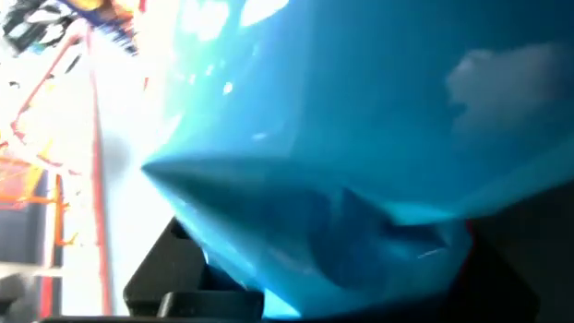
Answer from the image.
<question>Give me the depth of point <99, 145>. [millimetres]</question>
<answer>~369 mm</answer>
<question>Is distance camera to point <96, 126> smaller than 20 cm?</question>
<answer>no</answer>
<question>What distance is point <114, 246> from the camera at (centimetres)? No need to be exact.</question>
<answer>~25 cm</answer>
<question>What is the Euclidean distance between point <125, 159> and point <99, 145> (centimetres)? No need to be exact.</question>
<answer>~9 cm</answer>
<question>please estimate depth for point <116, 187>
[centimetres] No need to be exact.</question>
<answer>~30 cm</answer>
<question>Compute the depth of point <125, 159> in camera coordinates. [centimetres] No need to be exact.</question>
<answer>~31 cm</answer>
